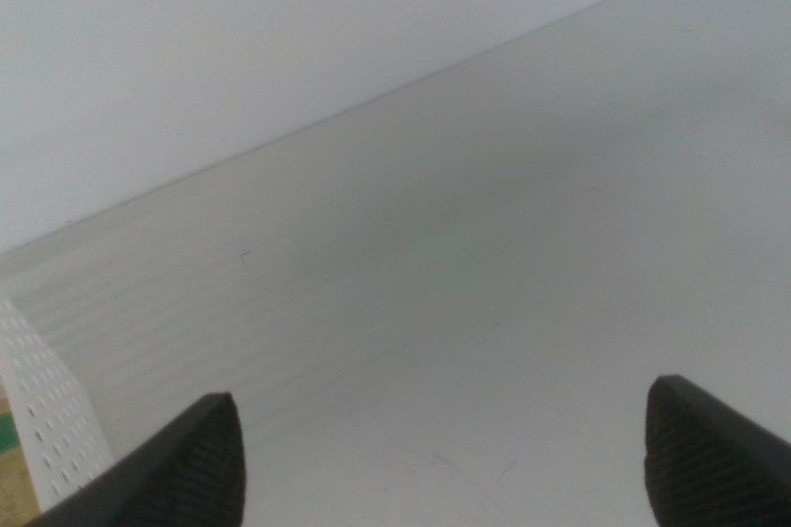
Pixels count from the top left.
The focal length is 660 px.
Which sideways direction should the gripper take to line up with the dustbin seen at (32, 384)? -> left
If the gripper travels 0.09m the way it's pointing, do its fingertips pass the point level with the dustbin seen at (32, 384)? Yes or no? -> no
